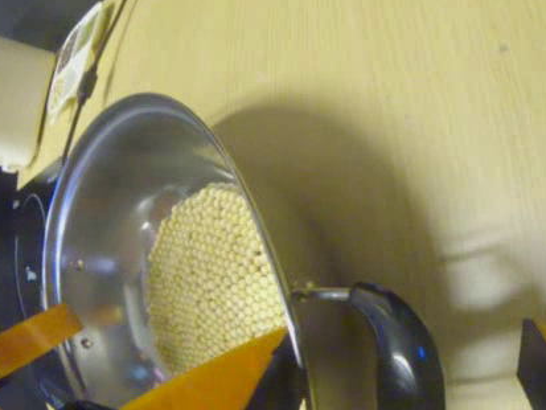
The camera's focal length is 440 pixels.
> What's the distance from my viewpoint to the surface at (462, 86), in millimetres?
174
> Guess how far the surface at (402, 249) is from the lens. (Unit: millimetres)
189
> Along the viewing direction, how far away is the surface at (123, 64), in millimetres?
447
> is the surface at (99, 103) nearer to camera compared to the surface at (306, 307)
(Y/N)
N
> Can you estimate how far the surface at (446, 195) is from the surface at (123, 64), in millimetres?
410
